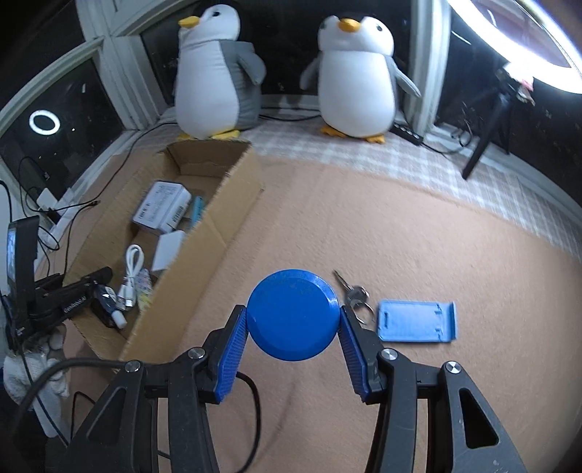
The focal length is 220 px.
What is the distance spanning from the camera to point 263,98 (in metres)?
0.407

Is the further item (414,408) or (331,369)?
(331,369)

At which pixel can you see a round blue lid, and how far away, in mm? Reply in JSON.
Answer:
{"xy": [292, 314], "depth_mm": 105}

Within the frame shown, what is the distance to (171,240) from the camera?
8.52 inches

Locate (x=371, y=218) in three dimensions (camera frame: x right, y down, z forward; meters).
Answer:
(0.087, -0.038, 0.235)

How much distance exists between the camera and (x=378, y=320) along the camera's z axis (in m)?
0.179

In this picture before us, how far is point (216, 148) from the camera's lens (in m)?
0.252

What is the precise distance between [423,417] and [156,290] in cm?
23.9

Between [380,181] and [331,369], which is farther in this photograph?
[380,181]

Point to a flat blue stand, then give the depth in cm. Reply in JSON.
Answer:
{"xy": [416, 320], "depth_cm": 17.0}

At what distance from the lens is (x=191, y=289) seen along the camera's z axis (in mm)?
185

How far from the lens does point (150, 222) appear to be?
0.233 metres

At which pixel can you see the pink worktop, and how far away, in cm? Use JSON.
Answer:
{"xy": [418, 237], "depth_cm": 21.6}

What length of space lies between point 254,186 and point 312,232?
0.086 m

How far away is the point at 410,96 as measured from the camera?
281mm

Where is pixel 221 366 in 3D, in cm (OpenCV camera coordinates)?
(-2.5, 4.0, 6.9)

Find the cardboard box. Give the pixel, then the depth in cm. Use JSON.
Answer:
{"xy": [203, 233], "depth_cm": 18.2}

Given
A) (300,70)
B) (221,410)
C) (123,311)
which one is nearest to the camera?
(221,410)

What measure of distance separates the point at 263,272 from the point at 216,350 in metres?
0.141

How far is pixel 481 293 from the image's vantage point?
0.566 ft

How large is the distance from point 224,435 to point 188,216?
24.4 cm
